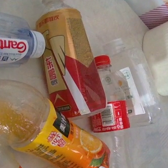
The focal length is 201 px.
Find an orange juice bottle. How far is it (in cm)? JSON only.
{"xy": [37, 127], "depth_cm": 19.5}
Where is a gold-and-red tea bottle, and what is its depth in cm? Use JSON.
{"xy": [70, 64], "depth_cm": 24.9}
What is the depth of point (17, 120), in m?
0.19
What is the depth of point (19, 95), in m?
0.20
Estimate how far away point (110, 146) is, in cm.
31.5
